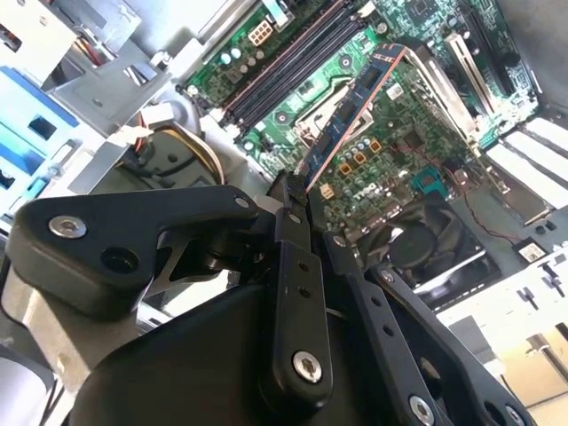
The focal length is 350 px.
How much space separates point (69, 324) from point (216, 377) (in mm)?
29

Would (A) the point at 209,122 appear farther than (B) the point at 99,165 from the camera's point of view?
Yes

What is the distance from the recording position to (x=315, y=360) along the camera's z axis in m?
0.07

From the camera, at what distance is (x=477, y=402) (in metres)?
0.08

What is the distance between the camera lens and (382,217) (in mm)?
401

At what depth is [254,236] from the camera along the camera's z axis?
0.363ft

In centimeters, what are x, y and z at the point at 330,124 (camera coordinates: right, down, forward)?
(2.3, -4.3, 17.3)

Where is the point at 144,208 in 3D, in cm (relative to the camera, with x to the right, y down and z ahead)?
(-3.4, -0.1, 8.6)

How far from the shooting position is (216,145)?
35.8 cm

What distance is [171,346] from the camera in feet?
0.20

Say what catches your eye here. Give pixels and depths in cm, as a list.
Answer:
- ram (355, 102): 16.3 cm

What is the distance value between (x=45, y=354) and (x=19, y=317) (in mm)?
11

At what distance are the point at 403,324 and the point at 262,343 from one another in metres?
0.05

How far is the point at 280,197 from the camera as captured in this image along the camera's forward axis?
0.466 feet

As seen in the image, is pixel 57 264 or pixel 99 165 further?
pixel 99 165

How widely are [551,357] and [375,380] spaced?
89.9cm

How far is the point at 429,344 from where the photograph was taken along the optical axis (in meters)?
0.09

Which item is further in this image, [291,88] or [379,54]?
[291,88]
